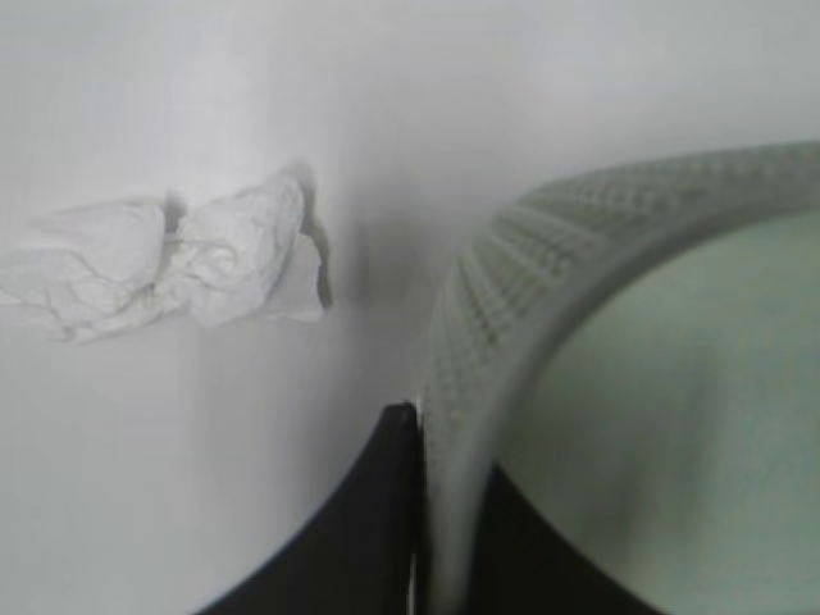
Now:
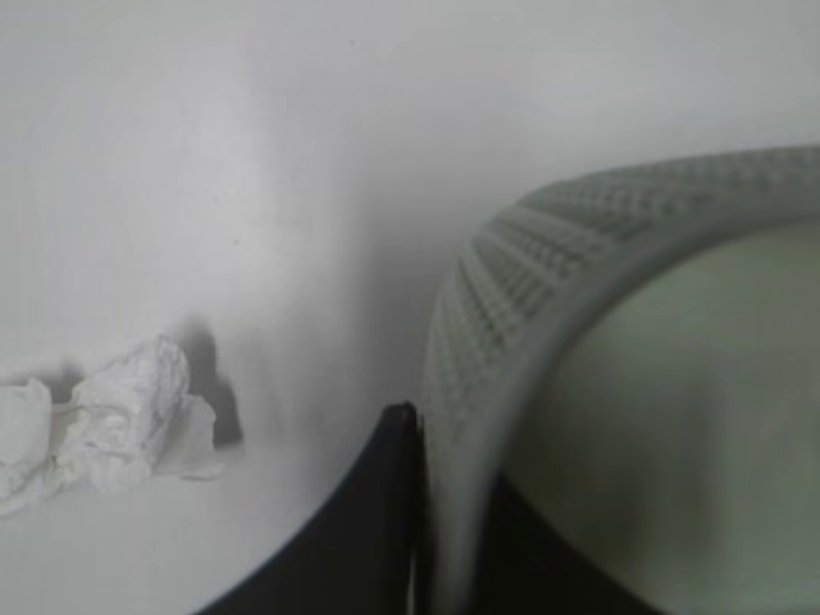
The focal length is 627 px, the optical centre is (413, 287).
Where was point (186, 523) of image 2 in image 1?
[268, 369]
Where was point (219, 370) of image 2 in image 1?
[317, 221]
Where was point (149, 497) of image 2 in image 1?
[236, 340]
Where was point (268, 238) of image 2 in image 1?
[381, 95]
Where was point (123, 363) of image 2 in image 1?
[236, 197]
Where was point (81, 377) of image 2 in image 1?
[183, 212]
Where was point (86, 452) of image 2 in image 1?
[188, 283]
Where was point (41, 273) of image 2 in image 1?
[155, 99]
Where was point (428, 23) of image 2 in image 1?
out of view
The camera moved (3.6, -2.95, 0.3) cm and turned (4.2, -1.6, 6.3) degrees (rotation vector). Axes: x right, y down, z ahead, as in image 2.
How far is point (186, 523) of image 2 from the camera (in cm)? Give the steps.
Match in image 1: (268, 369)
Lens distortion: small
Corrected for the turn = (268, 369) rotated by (-4.2, 1.6, -6.3) degrees = (297, 430)
Parallax in x = 297 - 186 = 111 px
Pixels from centre = 297 - 413 = -116 px
Depth = (focal length × move right - pixels from centre × move ahead) / parallax = (627 × 3.6 - (-116) × 0.3) / 111 = (2257.2 - (-34.8)) / 111 = 2292 / 111 = 20.6 cm
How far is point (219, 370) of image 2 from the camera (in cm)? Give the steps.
Match in image 1: (317, 221)
Lens distortion: small
Corrected for the turn = (317, 221) rotated by (-4.2, 1.6, -6.3) degrees = (331, 277)
Parallax in x = 331 - 219 = 112 px
Pixels from centre = 331 - 413 = -82 px
Depth = (focal length × move right - pixels from centre × move ahead) / parallax = (627 × 3.6 - (-82) × 0.3) / 112 = (2257.2 - (-24.6)) / 112 = 2281.8 / 112 = 20.4 cm
